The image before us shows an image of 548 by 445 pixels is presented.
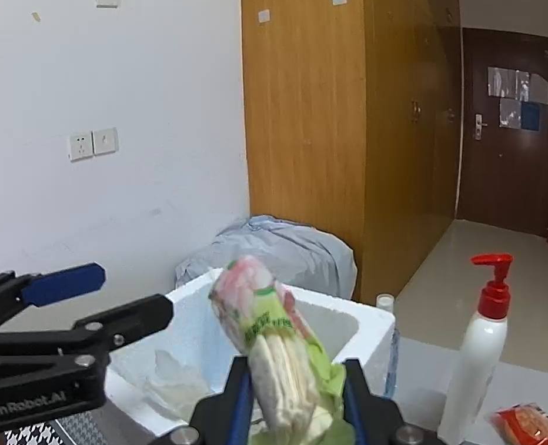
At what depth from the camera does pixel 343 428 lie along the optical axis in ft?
0.288

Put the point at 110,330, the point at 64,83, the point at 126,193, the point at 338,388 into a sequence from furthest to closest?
the point at 126,193
the point at 64,83
the point at 110,330
the point at 338,388

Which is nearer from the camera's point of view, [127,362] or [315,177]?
[127,362]

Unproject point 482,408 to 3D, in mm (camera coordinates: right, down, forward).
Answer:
(236, 204, 317)

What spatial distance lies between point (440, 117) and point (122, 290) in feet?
7.636

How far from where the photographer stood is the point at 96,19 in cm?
96.0

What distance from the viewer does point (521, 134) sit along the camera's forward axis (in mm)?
2834

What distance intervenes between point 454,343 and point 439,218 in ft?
4.709

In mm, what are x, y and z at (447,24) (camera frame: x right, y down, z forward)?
(1354, -1677, 2386)

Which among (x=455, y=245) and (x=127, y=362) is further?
(x=455, y=245)

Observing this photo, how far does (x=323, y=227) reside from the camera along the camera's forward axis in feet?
5.032

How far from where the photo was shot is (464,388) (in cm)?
25.5

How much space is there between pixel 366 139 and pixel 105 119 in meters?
0.937

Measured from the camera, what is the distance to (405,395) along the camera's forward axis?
0.359 metres

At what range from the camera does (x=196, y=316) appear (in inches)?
11.88

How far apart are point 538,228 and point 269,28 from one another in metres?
3.170

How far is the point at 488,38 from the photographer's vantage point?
276.4cm

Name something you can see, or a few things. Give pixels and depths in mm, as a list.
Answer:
- tissue pack (283, 362): 90 mm
